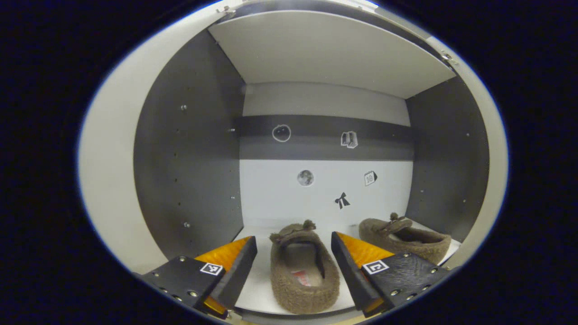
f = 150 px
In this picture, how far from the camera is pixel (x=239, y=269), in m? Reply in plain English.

The depth of pixel (x=239, y=269) is 0.08 metres.

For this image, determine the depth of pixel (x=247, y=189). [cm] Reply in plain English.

Relative to the camera, pixel (x=247, y=189) sits at a depth of 33 centimetres.

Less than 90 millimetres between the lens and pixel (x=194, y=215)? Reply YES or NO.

NO

